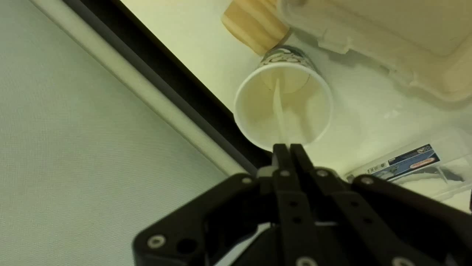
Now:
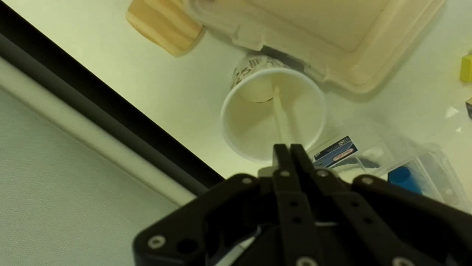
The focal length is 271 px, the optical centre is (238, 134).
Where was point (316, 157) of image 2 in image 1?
[390, 162]
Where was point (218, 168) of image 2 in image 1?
hidden
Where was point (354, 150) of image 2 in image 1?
[436, 159]
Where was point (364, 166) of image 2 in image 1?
[446, 177]
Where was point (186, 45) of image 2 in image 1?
[271, 45]
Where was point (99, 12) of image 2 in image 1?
[200, 15]
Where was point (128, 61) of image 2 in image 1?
[219, 59]
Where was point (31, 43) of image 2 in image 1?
[131, 36]
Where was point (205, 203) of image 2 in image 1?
on the gripper
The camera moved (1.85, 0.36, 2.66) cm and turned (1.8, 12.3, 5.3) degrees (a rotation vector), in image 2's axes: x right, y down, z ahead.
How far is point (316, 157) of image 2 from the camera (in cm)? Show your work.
Same point in image 1: (390, 162)
Lens distortion: small
With the camera's turn undone = (390, 162) rotated by (-1.8, -12.3, -5.3) degrees = (323, 157)
Disparity in x = 323 - 316 = 7 px, too small to triangulate
Depth ≈ 36.4 cm
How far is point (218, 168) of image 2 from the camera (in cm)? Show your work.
Same point in image 1: hidden, so can't triangulate
Depth ≈ 39.1 cm
